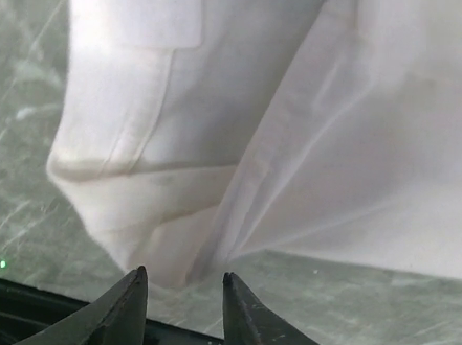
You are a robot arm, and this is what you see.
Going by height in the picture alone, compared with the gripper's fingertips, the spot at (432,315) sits lower.
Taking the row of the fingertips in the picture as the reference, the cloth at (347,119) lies above it.
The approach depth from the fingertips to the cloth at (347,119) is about 3 cm.
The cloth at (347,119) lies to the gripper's right.
